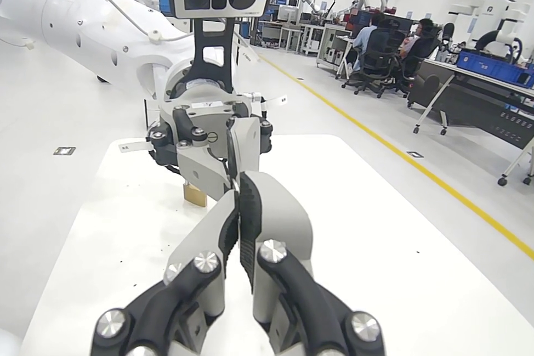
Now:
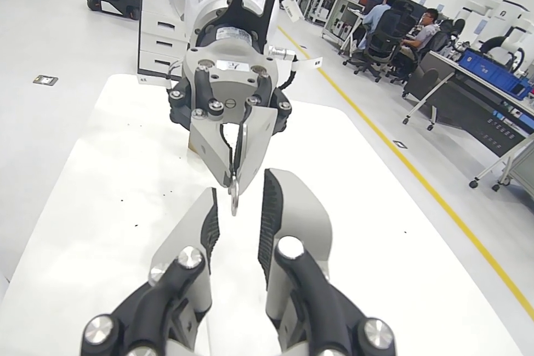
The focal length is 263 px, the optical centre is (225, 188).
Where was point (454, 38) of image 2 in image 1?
[447, 42]
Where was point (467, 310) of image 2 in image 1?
[499, 331]
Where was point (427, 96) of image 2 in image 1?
[433, 102]
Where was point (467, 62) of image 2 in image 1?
[465, 62]
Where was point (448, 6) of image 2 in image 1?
[435, 13]
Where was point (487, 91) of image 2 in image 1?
[493, 86]
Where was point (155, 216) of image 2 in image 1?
[153, 274]
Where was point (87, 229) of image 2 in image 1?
[89, 295]
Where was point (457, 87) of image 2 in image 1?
[461, 88]
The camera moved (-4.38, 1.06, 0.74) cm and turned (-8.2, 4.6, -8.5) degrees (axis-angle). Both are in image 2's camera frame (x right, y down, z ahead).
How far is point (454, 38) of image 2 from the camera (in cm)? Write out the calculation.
In image 1: (447, 42)
Lens distortion: too large to triangulate
Estimated depth ≈ 346.1 cm
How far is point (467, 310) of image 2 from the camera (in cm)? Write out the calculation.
In image 1: (499, 331)
Lens distortion: too large to triangulate
Estimated depth ≈ 32.4 cm
